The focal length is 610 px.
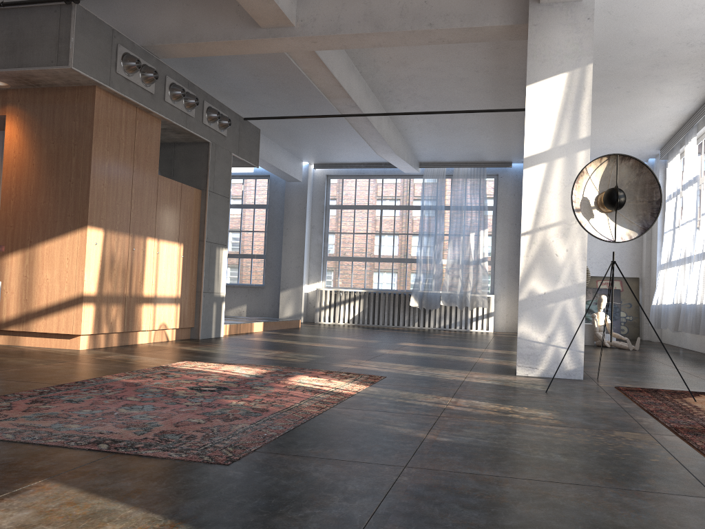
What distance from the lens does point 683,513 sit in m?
1.94

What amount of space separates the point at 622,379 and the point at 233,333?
6072 mm

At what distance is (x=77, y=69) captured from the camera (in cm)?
585

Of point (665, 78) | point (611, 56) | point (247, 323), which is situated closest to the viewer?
point (611, 56)

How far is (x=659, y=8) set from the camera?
671 centimetres

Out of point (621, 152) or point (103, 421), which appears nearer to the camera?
point (103, 421)

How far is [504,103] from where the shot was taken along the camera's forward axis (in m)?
10.1

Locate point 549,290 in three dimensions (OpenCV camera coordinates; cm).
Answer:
(156, 11, 557)

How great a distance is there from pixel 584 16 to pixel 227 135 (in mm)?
5255

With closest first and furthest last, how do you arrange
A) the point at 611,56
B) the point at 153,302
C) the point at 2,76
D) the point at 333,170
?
the point at 2,76
the point at 153,302
the point at 611,56
the point at 333,170

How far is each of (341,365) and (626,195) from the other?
9.69 ft

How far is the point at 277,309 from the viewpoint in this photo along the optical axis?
51.2 feet

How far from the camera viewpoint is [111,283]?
659 centimetres

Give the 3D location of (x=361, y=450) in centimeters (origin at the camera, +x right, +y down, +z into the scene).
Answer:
(-7, 73, 259)

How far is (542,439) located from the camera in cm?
293

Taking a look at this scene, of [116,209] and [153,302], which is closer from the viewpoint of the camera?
[116,209]

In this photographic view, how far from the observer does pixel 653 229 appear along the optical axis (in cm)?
1319

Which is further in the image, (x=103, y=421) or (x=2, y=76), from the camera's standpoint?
(x=2, y=76)

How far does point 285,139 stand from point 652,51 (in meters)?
7.55

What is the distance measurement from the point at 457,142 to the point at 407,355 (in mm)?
6767

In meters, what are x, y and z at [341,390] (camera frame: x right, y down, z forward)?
(-0.25, 0.77, 4.18)

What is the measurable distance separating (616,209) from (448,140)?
7971 millimetres

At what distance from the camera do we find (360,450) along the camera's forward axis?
2.57 m
